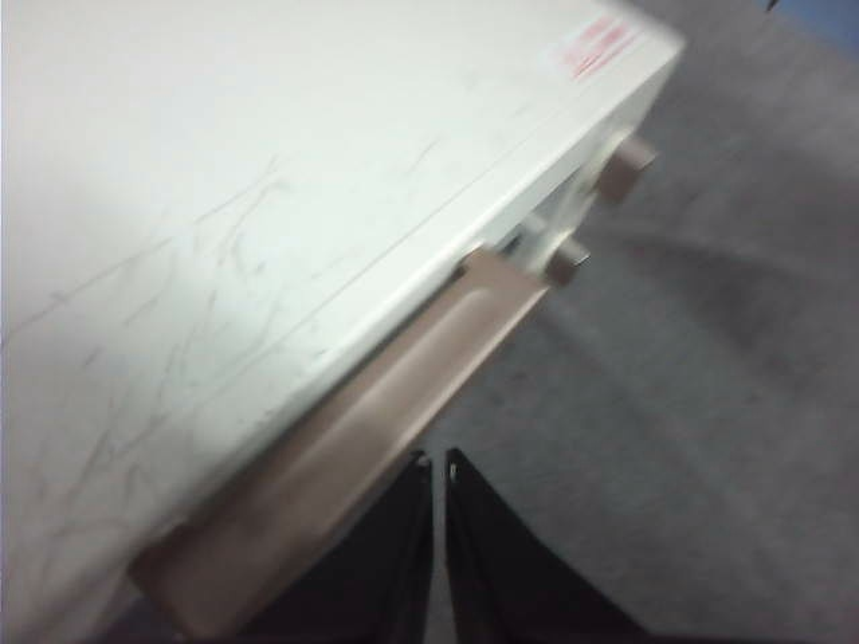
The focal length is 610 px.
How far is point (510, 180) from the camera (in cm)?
19.5
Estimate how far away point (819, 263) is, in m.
0.50
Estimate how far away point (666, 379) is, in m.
0.42
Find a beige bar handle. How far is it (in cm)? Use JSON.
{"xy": [216, 570], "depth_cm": 13.4}
